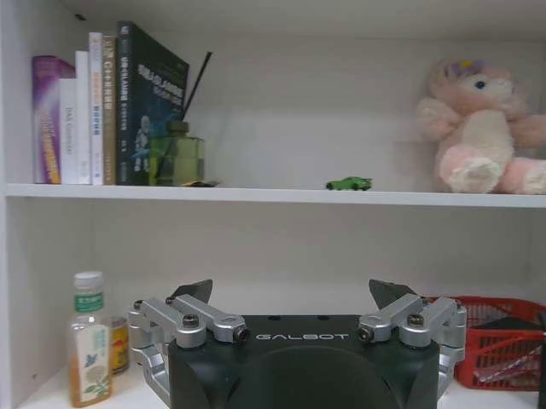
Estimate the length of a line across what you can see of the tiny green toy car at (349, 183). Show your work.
Physical size ≈ 7.8 cm
Edges: (327, 183), (371, 183)
Size in the image = 371 − 327 = 44 px
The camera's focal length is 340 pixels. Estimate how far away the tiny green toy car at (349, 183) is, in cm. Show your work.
Distance = focal length × physical size / size in the image = 340 × 7.8 / 44 = 60.3 cm
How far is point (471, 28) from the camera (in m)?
0.656
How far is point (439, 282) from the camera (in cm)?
74.8
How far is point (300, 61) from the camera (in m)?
0.712
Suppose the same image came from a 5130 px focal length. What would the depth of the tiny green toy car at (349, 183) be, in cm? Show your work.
Distance = focal length × physical size / size in the image = 5130 × 7.8 / 44 = 909.4 cm
